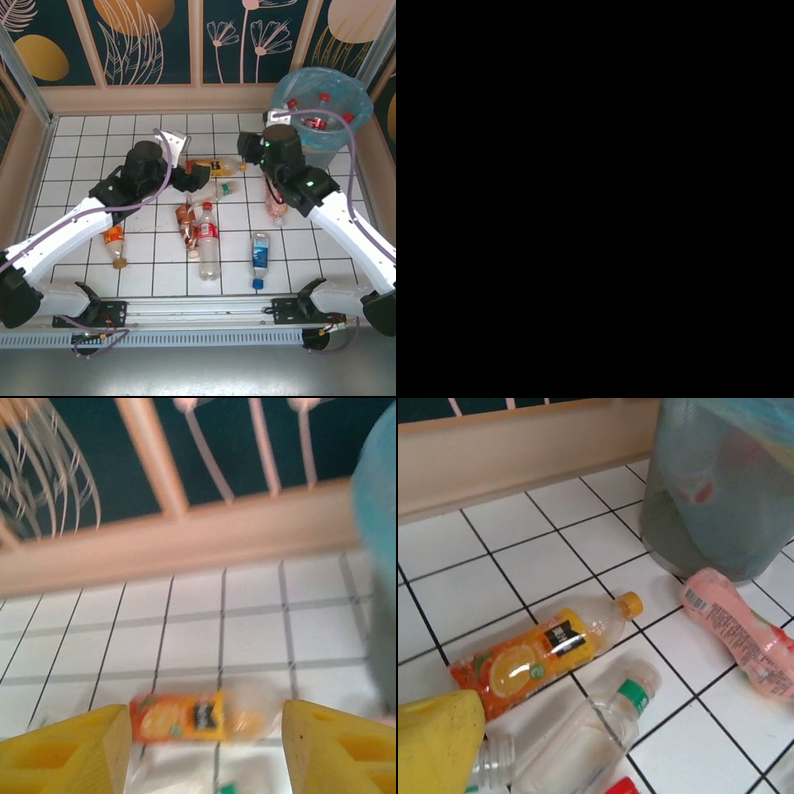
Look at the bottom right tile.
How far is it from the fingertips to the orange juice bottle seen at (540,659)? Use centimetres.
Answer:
26.2 cm
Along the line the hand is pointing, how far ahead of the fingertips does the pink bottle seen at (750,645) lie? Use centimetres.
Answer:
25.1 cm
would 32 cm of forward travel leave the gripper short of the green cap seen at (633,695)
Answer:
No
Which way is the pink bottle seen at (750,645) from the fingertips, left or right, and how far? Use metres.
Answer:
Right 0.114 m
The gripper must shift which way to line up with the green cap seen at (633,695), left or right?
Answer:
Left
